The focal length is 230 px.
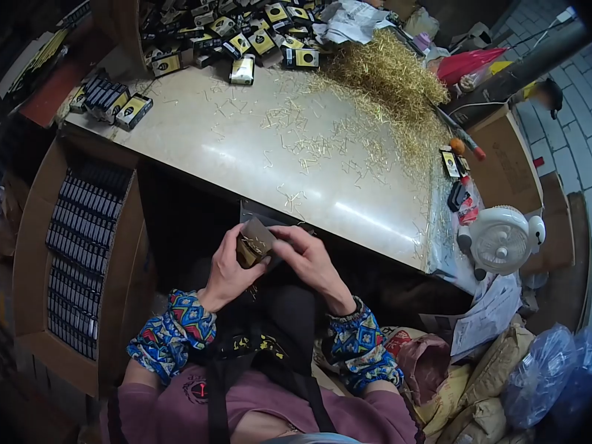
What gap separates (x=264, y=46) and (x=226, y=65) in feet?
0.335

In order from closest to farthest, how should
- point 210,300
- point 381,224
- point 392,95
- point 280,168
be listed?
1. point 210,300
2. point 280,168
3. point 381,224
4. point 392,95

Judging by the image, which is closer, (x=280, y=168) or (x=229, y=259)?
(x=229, y=259)

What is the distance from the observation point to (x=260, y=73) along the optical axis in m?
0.457

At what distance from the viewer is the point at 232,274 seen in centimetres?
34.2

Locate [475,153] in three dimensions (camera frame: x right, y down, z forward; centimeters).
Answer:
(42.1, -15.6, 39.1)

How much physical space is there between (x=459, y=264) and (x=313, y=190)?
0.498m

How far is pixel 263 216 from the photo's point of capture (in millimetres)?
423

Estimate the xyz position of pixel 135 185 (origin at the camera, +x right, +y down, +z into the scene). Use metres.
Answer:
(-0.339, -0.077, 0.391)

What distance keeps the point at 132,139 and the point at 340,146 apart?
445 mm

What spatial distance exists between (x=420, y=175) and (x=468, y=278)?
0.358 metres

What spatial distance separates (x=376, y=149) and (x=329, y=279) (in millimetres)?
349

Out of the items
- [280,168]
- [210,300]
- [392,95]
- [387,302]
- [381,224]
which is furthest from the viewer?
[387,302]

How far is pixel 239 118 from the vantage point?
0.422 meters

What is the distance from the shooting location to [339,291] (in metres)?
0.338

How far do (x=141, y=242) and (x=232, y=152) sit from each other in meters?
0.357

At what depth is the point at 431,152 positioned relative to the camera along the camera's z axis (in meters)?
0.583

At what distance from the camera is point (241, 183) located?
398 mm

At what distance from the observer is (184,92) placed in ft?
1.294

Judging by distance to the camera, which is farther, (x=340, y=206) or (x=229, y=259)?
(x=340, y=206)

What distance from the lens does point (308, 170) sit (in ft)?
1.455

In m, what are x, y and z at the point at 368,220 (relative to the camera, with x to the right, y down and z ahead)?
(0.153, -0.003, 0.463)
